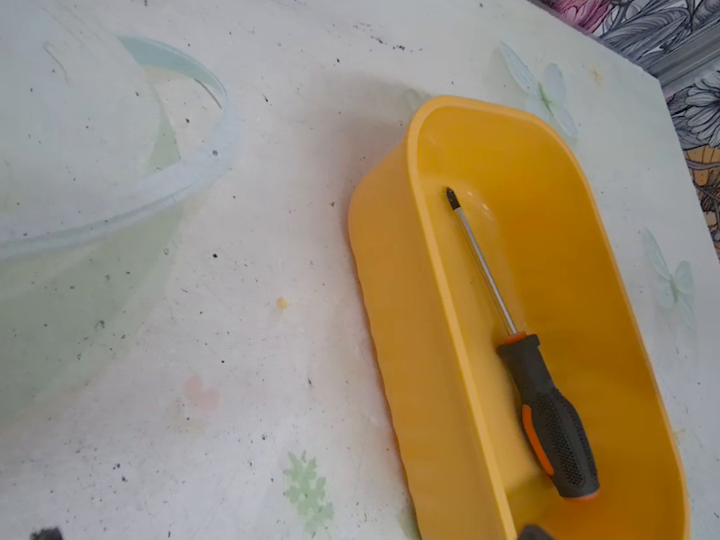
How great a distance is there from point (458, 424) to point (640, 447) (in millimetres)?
165

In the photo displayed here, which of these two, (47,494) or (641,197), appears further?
(641,197)

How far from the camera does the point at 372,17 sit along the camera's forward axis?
35.0 centimetres

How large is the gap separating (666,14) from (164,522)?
79.4cm

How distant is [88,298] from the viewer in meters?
0.170

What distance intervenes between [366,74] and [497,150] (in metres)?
0.101

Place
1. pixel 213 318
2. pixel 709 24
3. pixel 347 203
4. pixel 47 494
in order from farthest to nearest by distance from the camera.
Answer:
1. pixel 709 24
2. pixel 347 203
3. pixel 213 318
4. pixel 47 494

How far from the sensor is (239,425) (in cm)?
19.4

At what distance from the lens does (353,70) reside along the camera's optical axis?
31.8 cm

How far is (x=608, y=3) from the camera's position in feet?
2.048

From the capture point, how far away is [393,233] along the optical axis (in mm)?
232

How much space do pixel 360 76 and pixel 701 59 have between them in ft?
2.129

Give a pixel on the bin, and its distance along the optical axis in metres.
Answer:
(390, 301), 0.238 metres

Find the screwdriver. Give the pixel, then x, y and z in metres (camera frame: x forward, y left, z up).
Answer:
(546, 416), at (0.307, -0.118, -0.090)

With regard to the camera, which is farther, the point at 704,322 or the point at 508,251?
the point at 704,322

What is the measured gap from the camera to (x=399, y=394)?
0.777ft

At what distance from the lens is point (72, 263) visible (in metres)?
0.170

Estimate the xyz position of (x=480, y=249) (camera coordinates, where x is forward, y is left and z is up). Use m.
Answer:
(0.345, -0.084, 0.012)

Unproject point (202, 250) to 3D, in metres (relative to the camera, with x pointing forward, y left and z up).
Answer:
(0.208, 0.076, 0.008)
